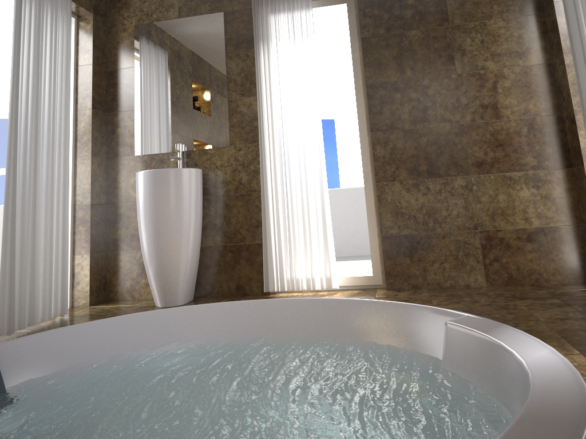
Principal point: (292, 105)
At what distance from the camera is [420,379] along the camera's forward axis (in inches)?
56.3

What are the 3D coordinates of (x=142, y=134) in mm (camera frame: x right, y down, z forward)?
(-1173, 225, 3863)

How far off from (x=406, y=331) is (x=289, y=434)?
76 cm

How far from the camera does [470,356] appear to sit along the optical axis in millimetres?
1423

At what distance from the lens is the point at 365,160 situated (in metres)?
3.59

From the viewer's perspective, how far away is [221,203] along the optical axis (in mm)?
3642

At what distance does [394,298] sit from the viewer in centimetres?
302

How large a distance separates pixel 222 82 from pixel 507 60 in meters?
2.07

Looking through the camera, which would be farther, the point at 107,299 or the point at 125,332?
the point at 107,299

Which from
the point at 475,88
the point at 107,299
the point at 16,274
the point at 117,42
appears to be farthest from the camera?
the point at 117,42

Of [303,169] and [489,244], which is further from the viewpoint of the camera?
[303,169]

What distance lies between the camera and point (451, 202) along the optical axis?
3324mm

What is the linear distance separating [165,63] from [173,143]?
0.65 m

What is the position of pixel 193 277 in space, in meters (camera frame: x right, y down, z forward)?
(-0.68, 1.17, 3.38)

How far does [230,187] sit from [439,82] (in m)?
1.69

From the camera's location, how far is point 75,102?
3.81 m

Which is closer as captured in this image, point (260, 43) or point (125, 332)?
point (125, 332)

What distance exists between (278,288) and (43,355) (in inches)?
73.4

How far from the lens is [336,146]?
782 inches

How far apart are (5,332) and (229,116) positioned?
191 cm

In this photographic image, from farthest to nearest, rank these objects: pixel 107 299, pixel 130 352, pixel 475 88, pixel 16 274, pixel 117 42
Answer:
pixel 117 42, pixel 107 299, pixel 475 88, pixel 16 274, pixel 130 352

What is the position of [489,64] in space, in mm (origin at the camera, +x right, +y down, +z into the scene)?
(1362, -289, 3438)

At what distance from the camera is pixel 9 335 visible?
274cm
